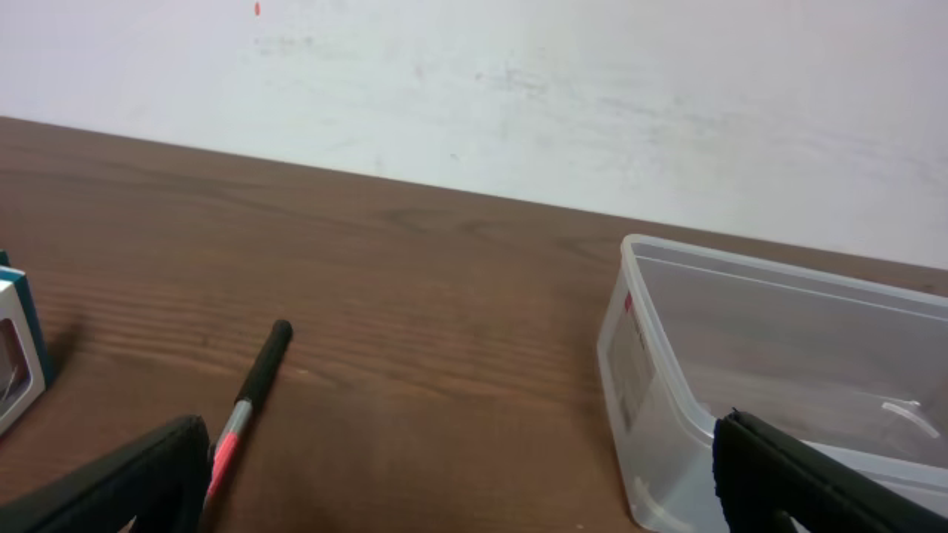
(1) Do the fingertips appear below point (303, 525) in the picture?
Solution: No.
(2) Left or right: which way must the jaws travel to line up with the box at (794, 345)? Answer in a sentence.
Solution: Relative to my fingers, the box at (794, 345) is on my right.
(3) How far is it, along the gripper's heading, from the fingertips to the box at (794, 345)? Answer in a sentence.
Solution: Counting only the direction the gripper points, the box at (794, 345) is ahead of the jaw tips by 0.252m.
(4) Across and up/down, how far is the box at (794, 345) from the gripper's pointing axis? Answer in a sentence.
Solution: In the tool frame, pointing the fingers straight at the box at (794, 345) calls for a shift of 0.260m right and 0.157m down.
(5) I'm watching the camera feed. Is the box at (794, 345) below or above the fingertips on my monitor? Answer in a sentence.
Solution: The box at (794, 345) appears above the fingertips in the image.
